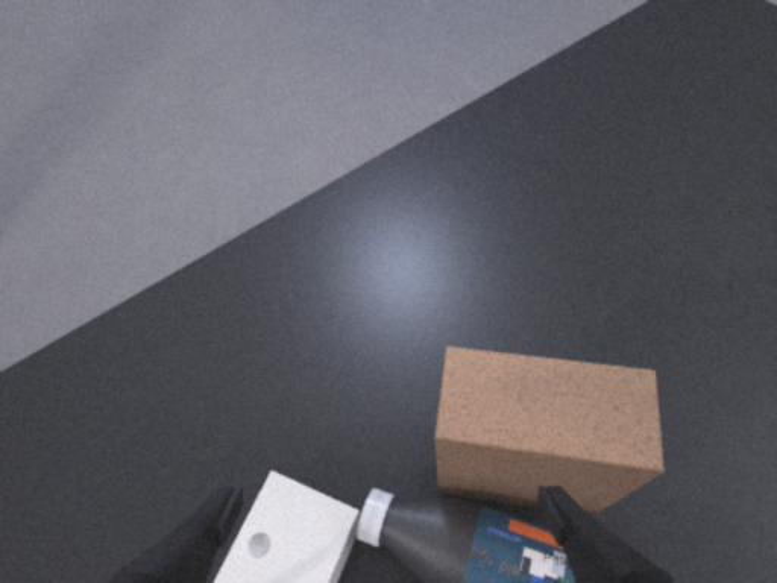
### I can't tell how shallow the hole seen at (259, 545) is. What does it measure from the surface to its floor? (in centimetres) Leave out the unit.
0.6

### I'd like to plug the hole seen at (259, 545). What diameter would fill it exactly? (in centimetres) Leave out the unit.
1.4

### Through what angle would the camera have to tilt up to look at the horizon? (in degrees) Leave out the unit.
59

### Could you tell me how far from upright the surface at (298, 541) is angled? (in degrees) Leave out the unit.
90

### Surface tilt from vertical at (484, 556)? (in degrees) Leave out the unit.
85

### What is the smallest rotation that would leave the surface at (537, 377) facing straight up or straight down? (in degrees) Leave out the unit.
0

